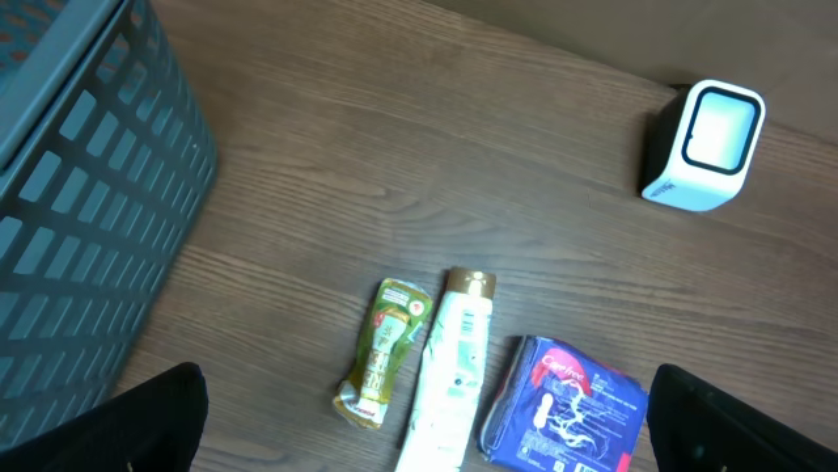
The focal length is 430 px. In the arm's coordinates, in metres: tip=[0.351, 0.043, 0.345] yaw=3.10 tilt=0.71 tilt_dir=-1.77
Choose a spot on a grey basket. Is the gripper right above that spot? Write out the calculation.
Grey basket: at (109, 161)
Where the gripper would land: (373, 352)
Gap right in the image ~ -0.171 m
Gap up in the image ~ 0.113 m
Image right, in the arm's axes = (cos(yaw), sin(yaw)) = (cos(3.10), sin(3.10)) = (-0.999, 0.042)
Image up, in the arm's axes = (-sin(yaw), cos(yaw)) = (-0.042, -0.999)
Move = gap right * image right + gap up * image up = -0.171 * (-0.999, 0.042) + 0.113 * (-0.042, -0.999) = (0.166, -0.120) m
Target = tip + move = (0.351, 0.043) + (0.166, -0.120) = (0.517, -0.077) m
Distance to move = sqrt(0.166**2 + (-0.120)**2) = 0.205 m
Lined up (within 0.02 m)? 0.205 >= 0.02, so no
